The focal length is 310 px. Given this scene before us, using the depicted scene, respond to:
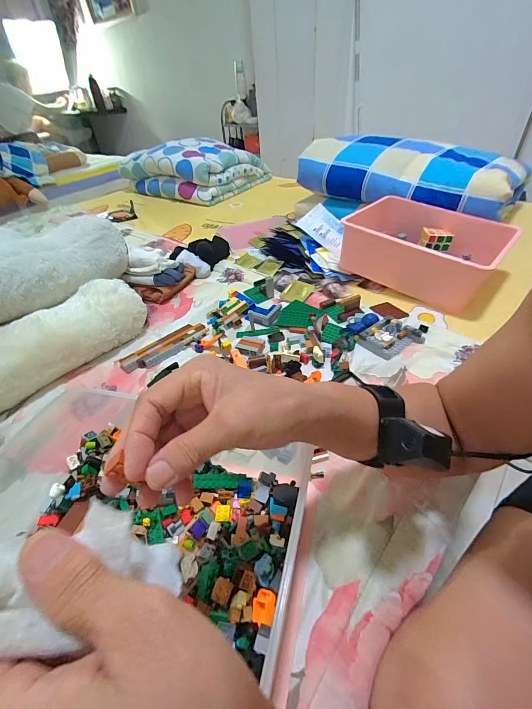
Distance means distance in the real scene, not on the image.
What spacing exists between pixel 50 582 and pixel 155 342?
0.529 m

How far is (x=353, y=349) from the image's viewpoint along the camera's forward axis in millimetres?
551

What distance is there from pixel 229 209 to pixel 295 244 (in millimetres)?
617

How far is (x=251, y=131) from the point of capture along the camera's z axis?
88.84 inches

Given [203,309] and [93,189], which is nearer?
[203,309]

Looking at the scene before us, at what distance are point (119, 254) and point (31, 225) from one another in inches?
33.10

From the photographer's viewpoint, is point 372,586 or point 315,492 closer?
point 372,586

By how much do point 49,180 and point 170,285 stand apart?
65.44 inches

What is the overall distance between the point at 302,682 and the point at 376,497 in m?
0.176

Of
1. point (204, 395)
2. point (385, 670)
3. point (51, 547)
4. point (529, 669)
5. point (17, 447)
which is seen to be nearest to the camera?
point (51, 547)

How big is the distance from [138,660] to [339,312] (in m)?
0.593

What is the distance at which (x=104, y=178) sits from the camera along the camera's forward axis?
1880 mm

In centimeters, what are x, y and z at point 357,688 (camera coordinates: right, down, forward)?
(7.5, 27.4, 25.6)

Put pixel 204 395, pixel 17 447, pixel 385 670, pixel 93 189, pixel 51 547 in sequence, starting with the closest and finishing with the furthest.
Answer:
pixel 51 547 < pixel 204 395 < pixel 385 670 < pixel 17 447 < pixel 93 189

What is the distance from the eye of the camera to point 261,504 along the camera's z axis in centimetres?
35.3

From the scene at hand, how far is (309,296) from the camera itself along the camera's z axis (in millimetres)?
699

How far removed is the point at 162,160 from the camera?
4.123ft

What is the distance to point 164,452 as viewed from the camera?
0.191 metres

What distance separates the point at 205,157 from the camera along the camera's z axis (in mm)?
1210

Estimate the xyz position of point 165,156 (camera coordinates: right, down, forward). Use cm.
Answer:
(-40.6, -80.1, 125.7)

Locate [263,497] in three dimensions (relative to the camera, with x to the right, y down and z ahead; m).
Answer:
(-0.003, 0.165, 0.358)

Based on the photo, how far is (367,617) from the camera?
281 millimetres

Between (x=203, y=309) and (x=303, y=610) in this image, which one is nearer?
(x=303, y=610)
